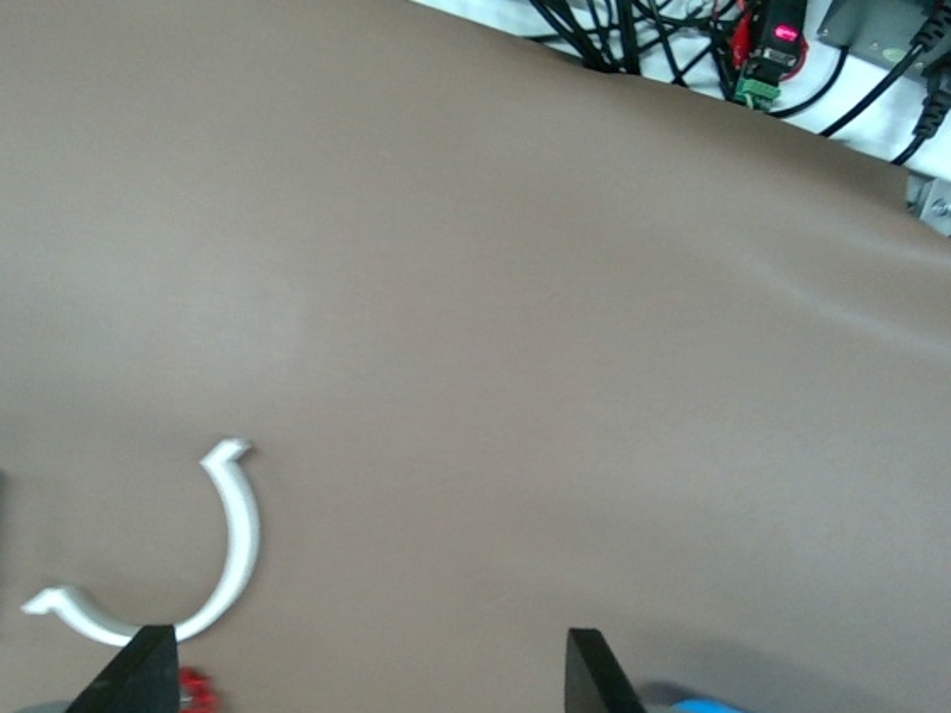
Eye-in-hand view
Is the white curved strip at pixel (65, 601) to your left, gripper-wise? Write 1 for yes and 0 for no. 1
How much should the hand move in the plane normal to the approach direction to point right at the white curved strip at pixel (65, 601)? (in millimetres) 245 mm to the left, 102 mm down.
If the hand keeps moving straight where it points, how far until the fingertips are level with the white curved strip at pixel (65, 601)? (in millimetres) 306 mm.
